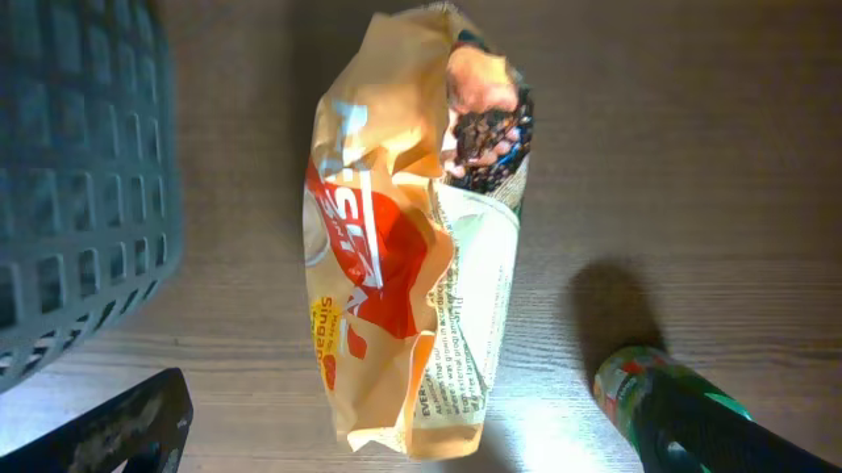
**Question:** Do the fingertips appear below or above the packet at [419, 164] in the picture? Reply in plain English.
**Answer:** In the picture, the fingertips are below the packet at [419, 164].

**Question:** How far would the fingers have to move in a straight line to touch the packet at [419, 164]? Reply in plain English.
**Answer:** roughly 11.2cm

